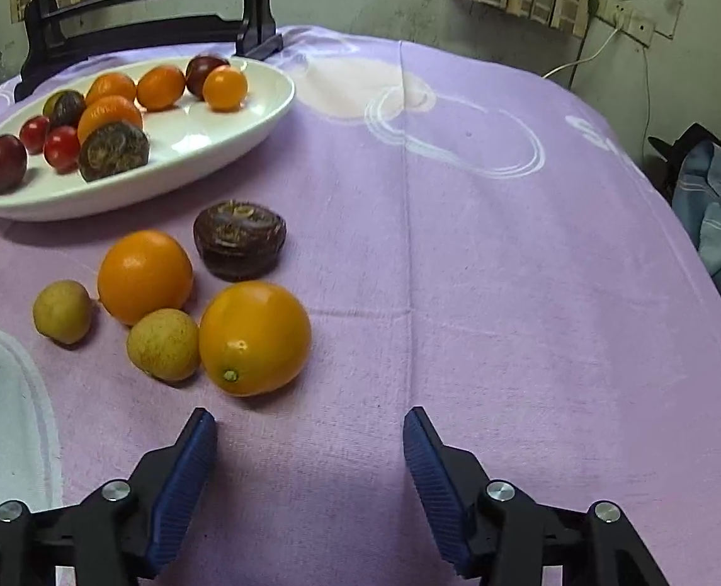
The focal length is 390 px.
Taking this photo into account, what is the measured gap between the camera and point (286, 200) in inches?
8.03

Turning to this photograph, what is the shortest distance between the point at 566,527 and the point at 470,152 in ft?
0.826

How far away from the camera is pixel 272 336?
0.113 m

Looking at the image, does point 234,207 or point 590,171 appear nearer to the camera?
point 234,207

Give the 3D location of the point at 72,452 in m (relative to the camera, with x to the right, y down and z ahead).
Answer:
(-0.099, 0.055, 0.099)

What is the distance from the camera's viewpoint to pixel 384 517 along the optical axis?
107mm

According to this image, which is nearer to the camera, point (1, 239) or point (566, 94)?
point (1, 239)

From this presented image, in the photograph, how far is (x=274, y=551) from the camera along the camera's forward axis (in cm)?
9.5

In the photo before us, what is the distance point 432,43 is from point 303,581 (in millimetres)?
1105

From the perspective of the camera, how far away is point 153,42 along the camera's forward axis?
361 mm

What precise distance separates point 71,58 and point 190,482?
0.599 meters

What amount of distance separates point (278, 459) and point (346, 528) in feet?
0.104

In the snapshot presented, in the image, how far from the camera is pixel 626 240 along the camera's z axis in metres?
0.227

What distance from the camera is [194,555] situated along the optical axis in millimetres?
89

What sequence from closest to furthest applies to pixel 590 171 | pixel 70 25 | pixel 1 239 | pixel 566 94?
pixel 1 239 → pixel 590 171 → pixel 566 94 → pixel 70 25

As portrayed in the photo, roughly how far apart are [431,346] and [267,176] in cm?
13.9

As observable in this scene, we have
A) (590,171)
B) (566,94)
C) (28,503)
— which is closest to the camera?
(28,503)

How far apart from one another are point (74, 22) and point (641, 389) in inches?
60.88

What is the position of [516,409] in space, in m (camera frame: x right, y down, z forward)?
(0.061, 0.043, 0.136)

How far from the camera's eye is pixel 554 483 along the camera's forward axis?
4.60 inches

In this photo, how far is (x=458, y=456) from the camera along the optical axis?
0.282 feet

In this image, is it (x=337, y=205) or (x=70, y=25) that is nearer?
(x=337, y=205)

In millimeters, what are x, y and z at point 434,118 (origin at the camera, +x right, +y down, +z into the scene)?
(63, -143, 293)
